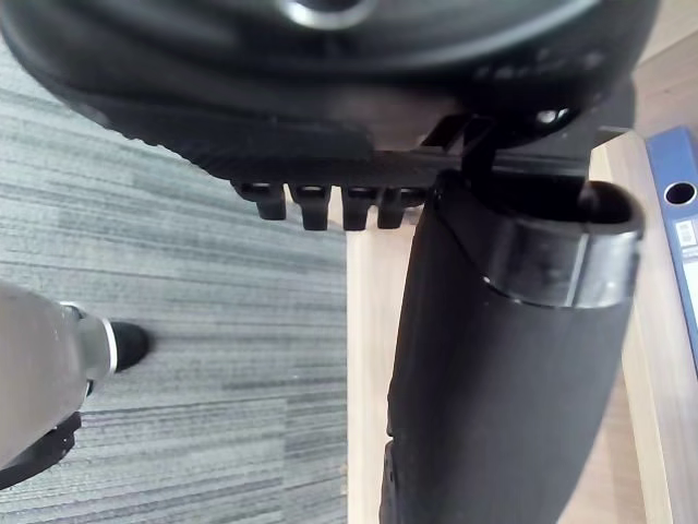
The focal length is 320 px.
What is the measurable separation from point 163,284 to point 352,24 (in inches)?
21.77

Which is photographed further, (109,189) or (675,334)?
(109,189)

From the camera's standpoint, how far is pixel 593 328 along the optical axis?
0.04 metres

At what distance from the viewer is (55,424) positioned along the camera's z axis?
136mm

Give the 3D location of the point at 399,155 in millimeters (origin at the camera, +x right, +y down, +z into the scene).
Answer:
(10, -32, 84)

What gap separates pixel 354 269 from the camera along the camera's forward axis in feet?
2.18

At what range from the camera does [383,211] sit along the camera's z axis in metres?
0.14

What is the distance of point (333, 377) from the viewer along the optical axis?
61.8 centimetres

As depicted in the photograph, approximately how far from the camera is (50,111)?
46.8cm

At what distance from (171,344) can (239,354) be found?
9.9 cm

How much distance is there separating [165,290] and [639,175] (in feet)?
2.04

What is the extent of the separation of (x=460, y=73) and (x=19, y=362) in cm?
15.7

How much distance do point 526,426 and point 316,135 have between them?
0.187ft

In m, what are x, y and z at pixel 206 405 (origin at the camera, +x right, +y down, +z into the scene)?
(-0.236, 0.191, 0.499)

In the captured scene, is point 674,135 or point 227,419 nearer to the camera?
point 674,135

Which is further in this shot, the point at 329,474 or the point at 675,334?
the point at 329,474

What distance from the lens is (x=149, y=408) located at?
1.517 ft

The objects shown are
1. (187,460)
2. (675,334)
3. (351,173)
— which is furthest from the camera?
(187,460)

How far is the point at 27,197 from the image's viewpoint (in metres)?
0.43

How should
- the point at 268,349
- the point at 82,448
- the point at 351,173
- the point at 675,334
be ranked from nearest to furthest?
1. the point at 351,173
2. the point at 675,334
3. the point at 82,448
4. the point at 268,349

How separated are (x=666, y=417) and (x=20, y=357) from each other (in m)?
0.40

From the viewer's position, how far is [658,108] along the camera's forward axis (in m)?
0.34

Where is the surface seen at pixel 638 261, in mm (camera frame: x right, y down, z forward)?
(36, -2, 43)
